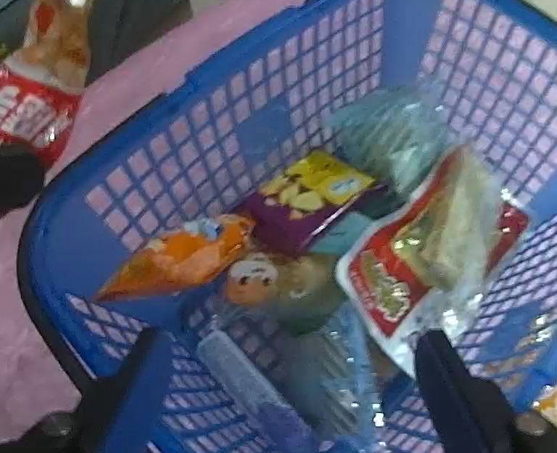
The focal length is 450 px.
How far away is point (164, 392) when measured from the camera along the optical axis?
0.104 meters

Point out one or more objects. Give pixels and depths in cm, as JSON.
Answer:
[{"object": "blurred purple gum pack", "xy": [251, 395], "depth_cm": 19.9}]

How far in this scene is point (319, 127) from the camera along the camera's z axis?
0.268 m

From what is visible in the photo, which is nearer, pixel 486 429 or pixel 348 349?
pixel 486 429

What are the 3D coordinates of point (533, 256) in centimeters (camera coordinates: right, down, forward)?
(14.3, 1.7, 22.0)

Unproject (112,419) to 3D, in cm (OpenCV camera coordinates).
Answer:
(-3.2, 3.7, 7.6)

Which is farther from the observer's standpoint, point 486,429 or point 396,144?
point 396,144

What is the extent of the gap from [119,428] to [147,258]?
0.303ft

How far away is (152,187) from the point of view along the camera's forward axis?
0.193 meters

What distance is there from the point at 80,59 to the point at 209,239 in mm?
117

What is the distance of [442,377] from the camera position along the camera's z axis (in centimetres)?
9.1

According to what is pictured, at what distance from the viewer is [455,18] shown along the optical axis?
0.225m

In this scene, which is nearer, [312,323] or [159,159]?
[159,159]

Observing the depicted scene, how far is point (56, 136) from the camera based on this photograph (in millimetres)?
104

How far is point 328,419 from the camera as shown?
0.590 feet

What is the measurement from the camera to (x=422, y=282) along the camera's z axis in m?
0.229

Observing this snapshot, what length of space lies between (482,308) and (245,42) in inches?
7.47

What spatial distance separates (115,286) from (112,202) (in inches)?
1.44
